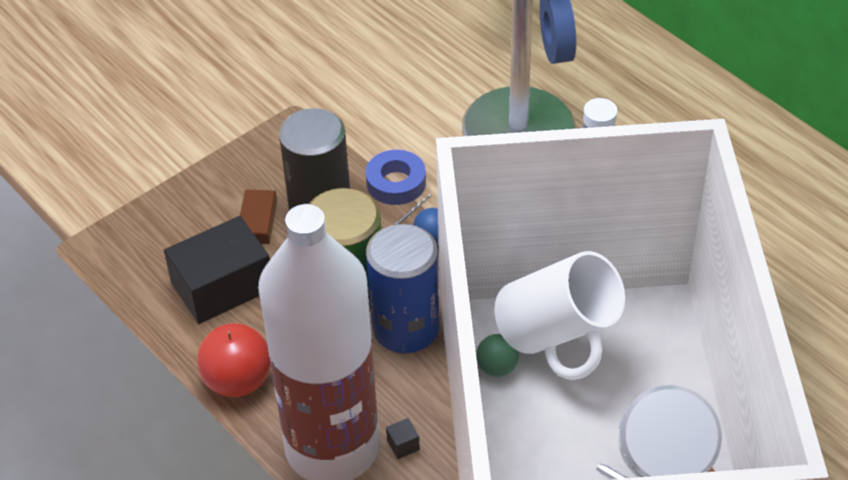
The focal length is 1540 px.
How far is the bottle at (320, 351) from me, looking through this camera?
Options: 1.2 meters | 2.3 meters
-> 1.2 meters
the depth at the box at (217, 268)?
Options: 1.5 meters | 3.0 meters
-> 1.5 meters
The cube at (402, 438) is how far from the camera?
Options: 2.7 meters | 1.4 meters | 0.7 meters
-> 1.4 meters
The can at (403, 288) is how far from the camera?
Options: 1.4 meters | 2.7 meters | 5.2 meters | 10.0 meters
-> 1.4 meters
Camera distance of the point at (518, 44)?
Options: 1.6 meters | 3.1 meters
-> 1.6 meters
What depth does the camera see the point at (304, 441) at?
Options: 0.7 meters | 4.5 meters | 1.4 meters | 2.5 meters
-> 1.4 meters
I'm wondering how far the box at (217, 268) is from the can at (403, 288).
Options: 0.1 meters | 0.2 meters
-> 0.2 meters
